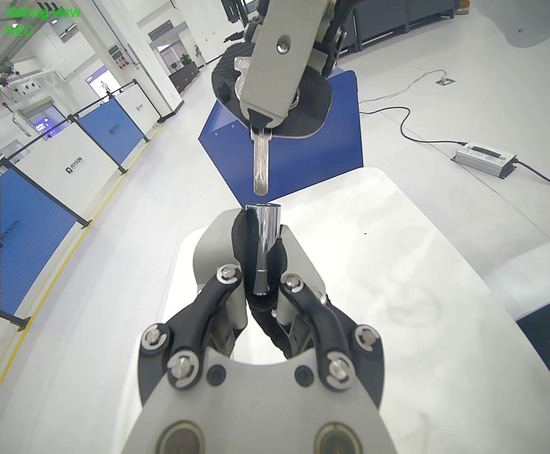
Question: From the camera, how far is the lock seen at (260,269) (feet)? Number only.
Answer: 0.4

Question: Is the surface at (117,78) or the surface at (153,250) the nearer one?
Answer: surface at (153,250)

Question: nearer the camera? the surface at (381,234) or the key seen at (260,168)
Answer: key seen at (260,168)

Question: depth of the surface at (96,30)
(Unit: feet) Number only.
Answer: 12.0

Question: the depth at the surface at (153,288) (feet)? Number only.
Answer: 4.8

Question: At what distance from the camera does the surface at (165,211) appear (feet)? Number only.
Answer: 7.1

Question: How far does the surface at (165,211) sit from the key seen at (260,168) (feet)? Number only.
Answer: 7.6

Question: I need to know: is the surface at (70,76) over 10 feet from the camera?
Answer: Yep.

